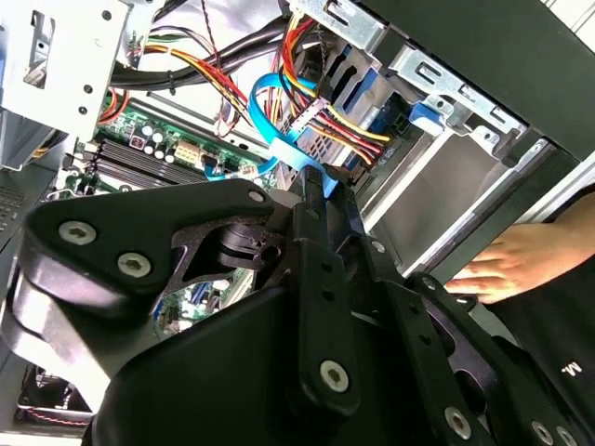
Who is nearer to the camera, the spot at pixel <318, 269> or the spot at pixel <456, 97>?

The spot at pixel <318, 269>.

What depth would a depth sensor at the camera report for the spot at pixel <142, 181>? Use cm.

~33.3 cm.

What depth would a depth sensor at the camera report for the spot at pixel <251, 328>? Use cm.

~7.5 cm.

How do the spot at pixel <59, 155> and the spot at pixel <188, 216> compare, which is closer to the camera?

The spot at pixel <188, 216>.

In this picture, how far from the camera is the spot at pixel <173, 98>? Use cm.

~30.5 cm.

